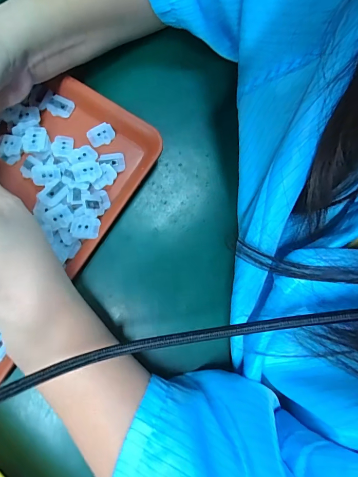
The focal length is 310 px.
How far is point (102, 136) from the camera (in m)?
0.26
